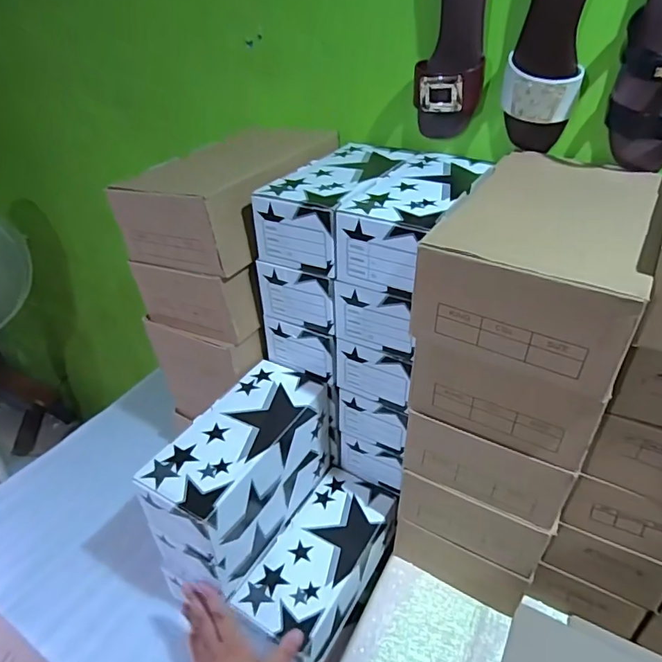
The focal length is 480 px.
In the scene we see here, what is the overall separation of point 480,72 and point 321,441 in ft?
1.88

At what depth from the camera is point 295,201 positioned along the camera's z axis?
1.920ft

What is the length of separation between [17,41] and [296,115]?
1078 millimetres

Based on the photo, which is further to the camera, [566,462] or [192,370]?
[192,370]

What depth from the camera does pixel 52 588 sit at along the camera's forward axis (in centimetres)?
76.9

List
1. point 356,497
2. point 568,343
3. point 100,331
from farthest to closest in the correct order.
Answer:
point 100,331 → point 356,497 → point 568,343

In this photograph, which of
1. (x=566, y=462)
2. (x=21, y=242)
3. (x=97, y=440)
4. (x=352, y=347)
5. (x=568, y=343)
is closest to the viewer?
(x=568, y=343)

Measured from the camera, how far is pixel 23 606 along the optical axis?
29.49 inches

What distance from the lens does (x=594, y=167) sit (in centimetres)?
61.1

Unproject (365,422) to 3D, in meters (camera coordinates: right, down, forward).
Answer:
(0.053, 0.138, 0.731)

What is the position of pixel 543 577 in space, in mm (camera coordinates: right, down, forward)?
(308, 357, 698)

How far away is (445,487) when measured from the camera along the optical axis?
0.62 m

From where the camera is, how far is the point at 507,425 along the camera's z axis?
52.7 cm

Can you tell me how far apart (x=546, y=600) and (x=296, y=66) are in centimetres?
92.0

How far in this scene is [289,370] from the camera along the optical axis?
0.75 metres

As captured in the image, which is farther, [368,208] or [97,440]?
[97,440]

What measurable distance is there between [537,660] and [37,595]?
29.97 inches

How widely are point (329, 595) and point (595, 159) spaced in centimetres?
67.8

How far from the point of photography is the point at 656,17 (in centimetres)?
51.0

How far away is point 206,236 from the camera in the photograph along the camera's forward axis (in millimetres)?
618

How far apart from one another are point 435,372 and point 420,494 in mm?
220

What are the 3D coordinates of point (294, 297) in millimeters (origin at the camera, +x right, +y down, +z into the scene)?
(-50, -47, 667)
